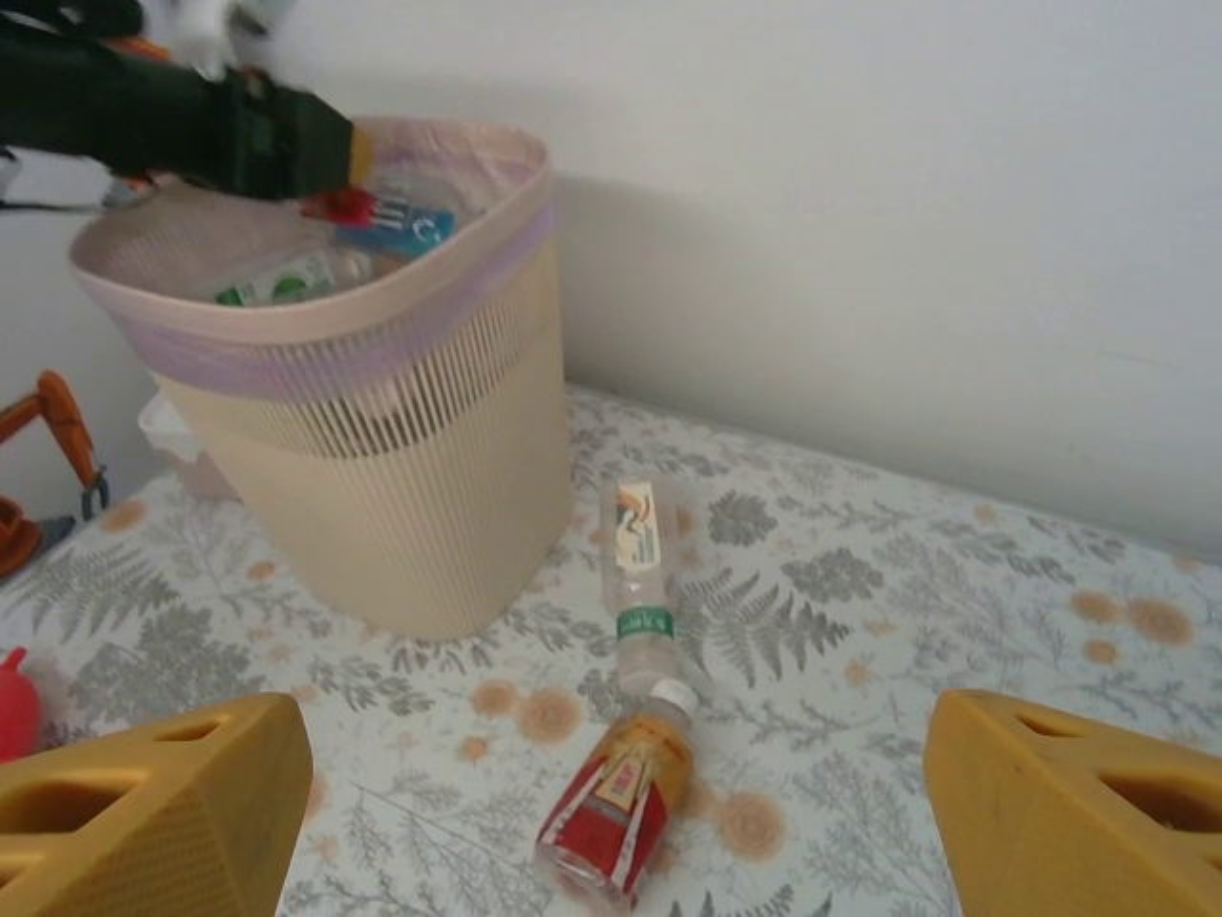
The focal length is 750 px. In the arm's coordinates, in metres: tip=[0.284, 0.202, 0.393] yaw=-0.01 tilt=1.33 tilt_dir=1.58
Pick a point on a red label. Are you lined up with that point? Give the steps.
Red label: at (621, 803)
Going straight down, the gripper lands: below the image
Offset right in the image ≈ -0.023 m
Offset up in the image ≈ 0.140 m
Image right, in the arm's axes = (cos(yaw), sin(yaw)) = (cos(-0.01), sin(-0.01)) = (1.000, -0.010)
Image up, in the arm's axes = (-sin(yaw), cos(yaw)) = (0.010, 1.000)
Move = offset right × image right + offset up × image up = -0.023 × (1.000, -0.010) + 0.140 × (0.010, 1.000) = (-0.022, 0.140) m
Target = tip + move = (0.284, 0.202) + (-0.022, 0.140) = (0.262, 0.342) m
Distance to move = √((-0.022)² + 0.140²) = 0.142 m
Lined up (within 0.02 m)? 0.142 ≥ 0.02, so no
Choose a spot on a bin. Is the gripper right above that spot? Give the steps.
Bin: at (411, 478)
Going straight down, the gripper lands: below the image
Offset right in the image ≈ -0.137 m
Offset up in the image ≈ 0.281 m
Image right, in the arm's axes = (cos(yaw), sin(yaw)) = (cos(-0.01), sin(-0.01)) = (1.000, -0.010)
Image up, in the arm's axes = (-sin(yaw), cos(yaw)) = (0.010, 1.000)
Move = offset right × image right + offset up × image up = -0.137 × (1.000, -0.010) + 0.281 × (0.010, 1.000) = (-0.134, 0.282) m
Target = tip + move = (0.284, 0.202) + (-0.134, 0.282) = (0.150, 0.484) m
Distance to move = √((-0.134)² + 0.282²) = 0.312 m
Lined up (within 0.02 m)? 0.312 ≥ 0.02, so no
